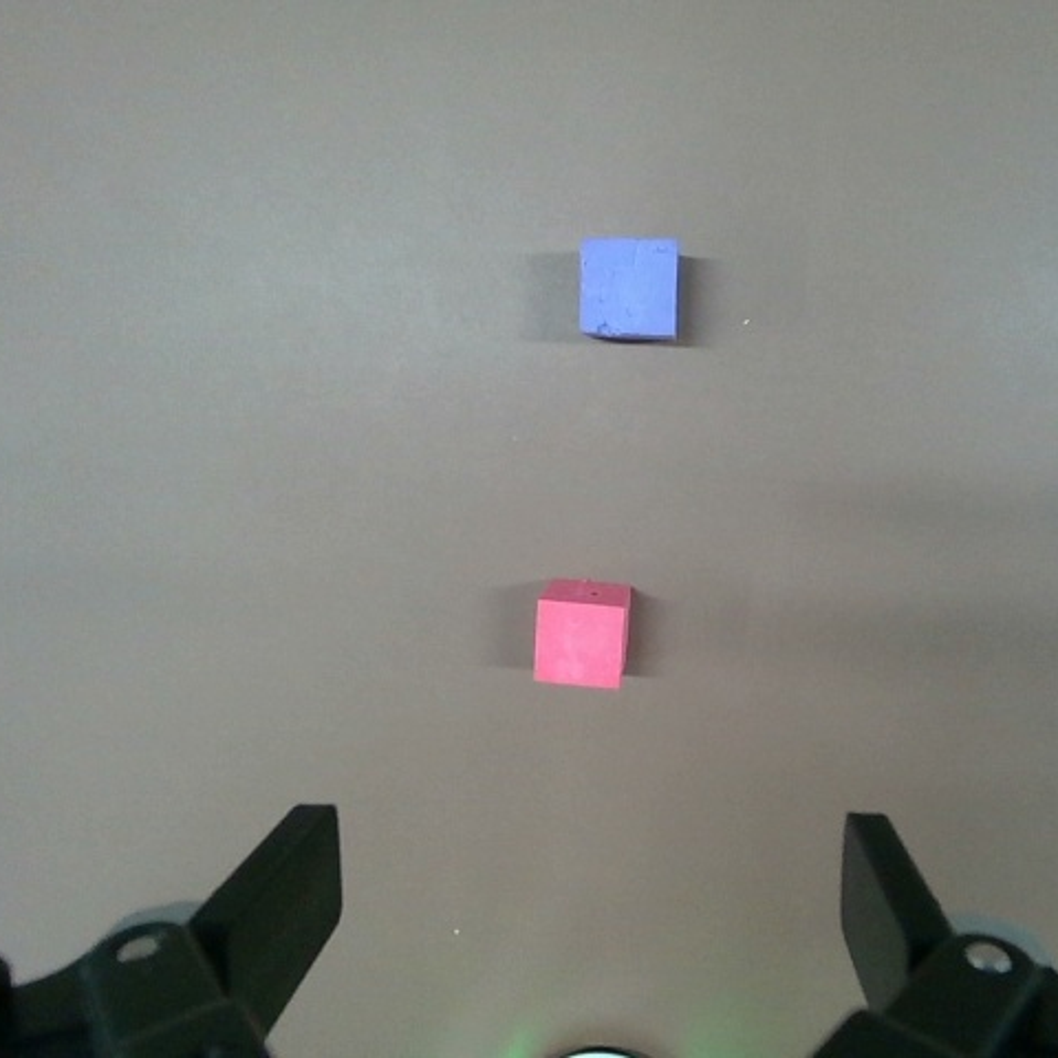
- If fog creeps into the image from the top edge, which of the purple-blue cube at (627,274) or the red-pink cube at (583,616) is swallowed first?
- The purple-blue cube
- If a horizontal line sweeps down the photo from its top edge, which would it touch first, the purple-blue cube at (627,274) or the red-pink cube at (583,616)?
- The purple-blue cube
